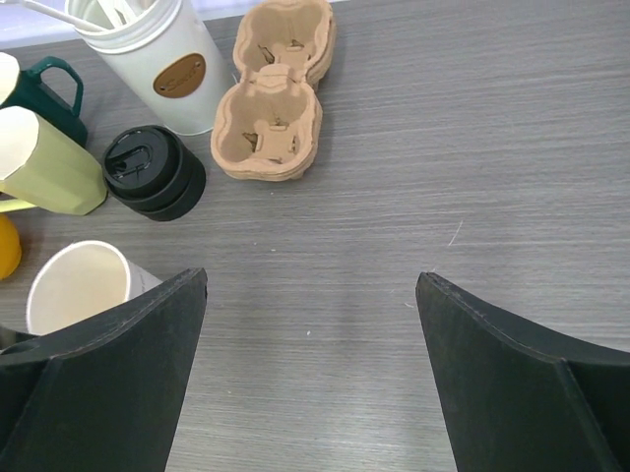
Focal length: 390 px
If the gripper moves 20 centimetres in the direction it points, is it still short of the lidless white cup seen at column 89, row 277, or not? True or false?
false
Does the pale yellow ceramic mug seen at column 49, row 172 lie on the left-hand or right-hand side of the gripper?
left
What's the horizontal offset of the lidless white cup seen at column 89, row 277 from the tool tip in this view (centimeters)? A rough figure will do.
19 to the left
At what distance from the camera does the pale yellow ceramic mug seen at column 49, row 172 appear (centimeters)? A rough figure will do. Digits only.
38
How far should the hand move laterally to line up with the brown moulded cardboard cup carrier (centimeters)? A rough figure will do.
5 to the left
